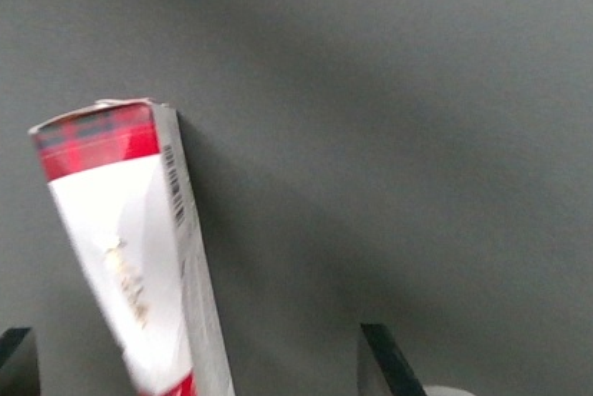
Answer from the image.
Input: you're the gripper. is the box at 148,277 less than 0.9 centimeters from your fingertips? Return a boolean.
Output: False
